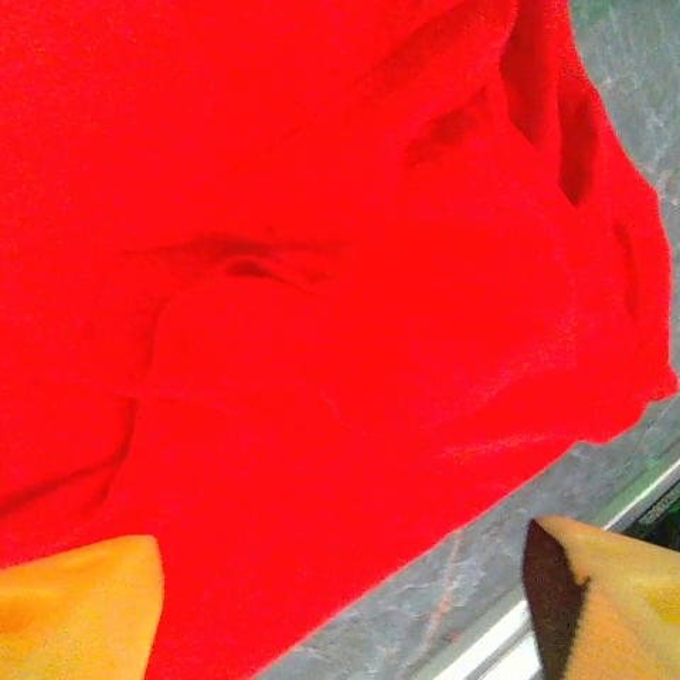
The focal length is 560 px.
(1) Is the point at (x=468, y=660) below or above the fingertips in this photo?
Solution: below
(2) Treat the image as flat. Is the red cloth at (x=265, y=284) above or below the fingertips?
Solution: above
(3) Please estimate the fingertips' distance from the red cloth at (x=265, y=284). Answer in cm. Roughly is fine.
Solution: 10
